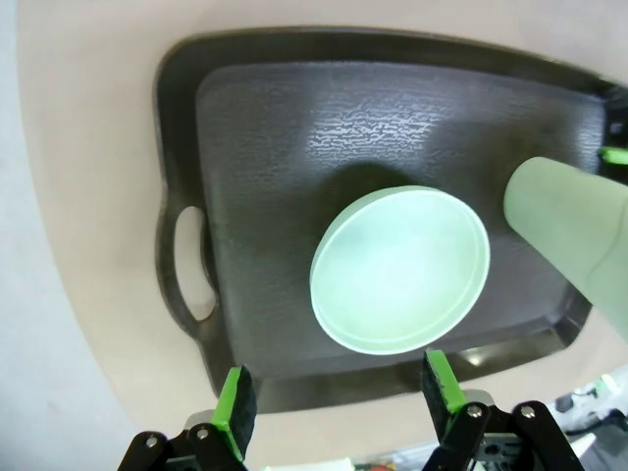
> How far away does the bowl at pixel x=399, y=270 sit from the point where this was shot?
24.9 cm.
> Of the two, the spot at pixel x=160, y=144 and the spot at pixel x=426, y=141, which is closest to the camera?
The spot at pixel x=160, y=144.
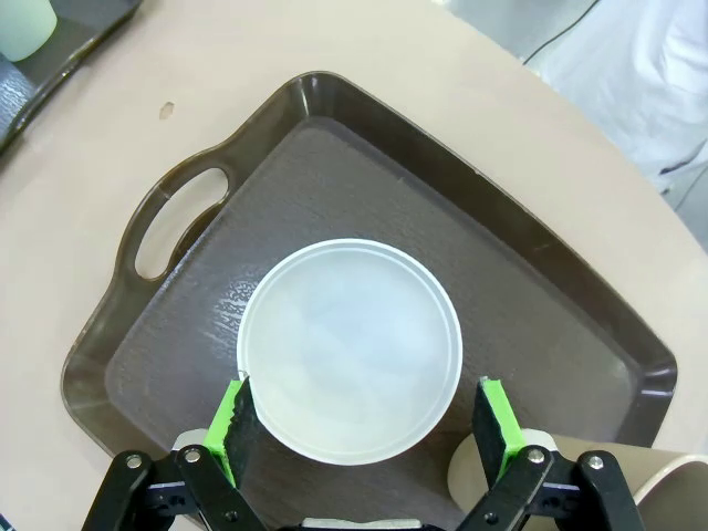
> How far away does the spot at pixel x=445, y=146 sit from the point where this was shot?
25.2 cm.
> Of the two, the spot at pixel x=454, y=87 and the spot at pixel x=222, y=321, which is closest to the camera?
The spot at pixel x=222, y=321.
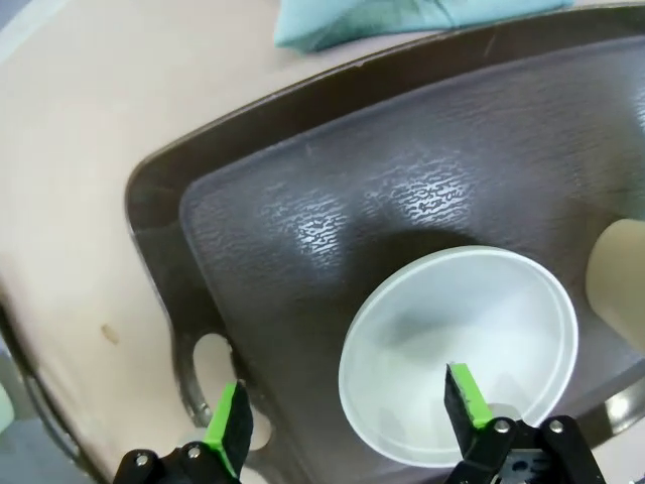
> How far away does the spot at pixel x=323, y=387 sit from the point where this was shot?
20.8 cm.
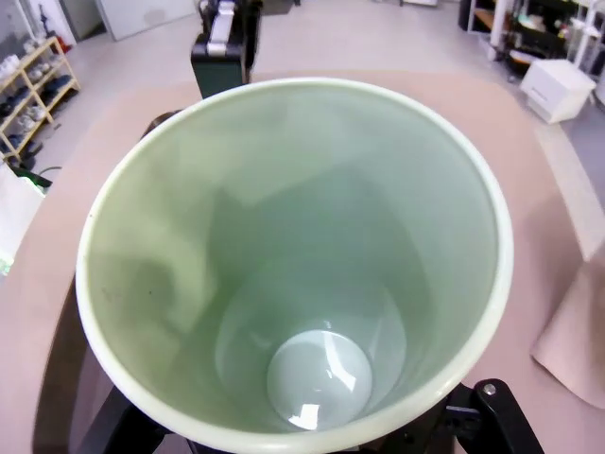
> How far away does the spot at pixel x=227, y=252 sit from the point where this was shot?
13.4 cm.
